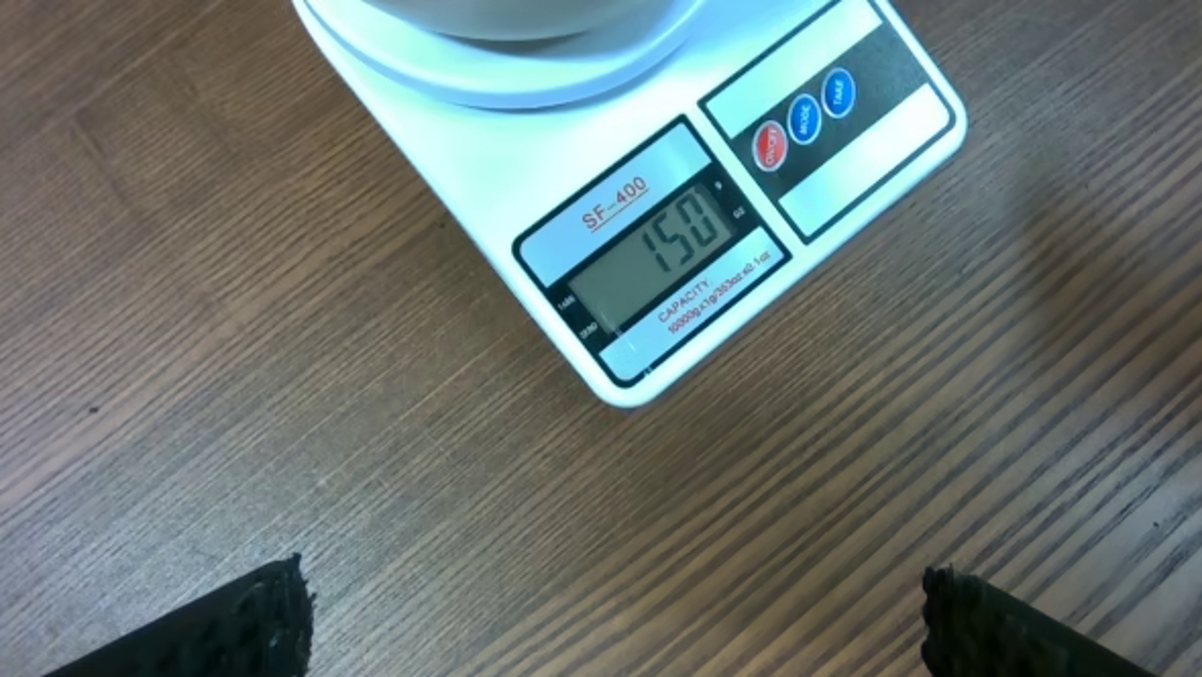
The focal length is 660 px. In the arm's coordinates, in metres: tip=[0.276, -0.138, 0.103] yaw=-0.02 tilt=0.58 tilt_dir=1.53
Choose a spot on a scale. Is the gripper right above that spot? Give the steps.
Scale: at (836, 123)
Spot straight below the gripper: (625, 521)
Offset right in the picture ≈ 0.065 m
Offset up in the picture ≈ 0.124 m
Picture right, in the arm's axes = (cos(yaw), sin(yaw)) = (cos(-0.02), sin(-0.02)) = (1.000, -0.020)
Picture up, in the arm's axes = (-sin(yaw), cos(yaw)) = (0.020, 1.000)
Move = offset right × picture right + offset up × picture up = 0.065 × (1.000, -0.020) + 0.124 × (0.020, 1.000) = (0.067, 0.123) m
New position = tip + move = (0.276, -0.138) + (0.067, 0.123) = (0.343, -0.015) m
Length of the move = √(0.067² + 0.123²) = 0.140 m
Lined up (within 0.02 m)? 0.140 ≥ 0.02, so no
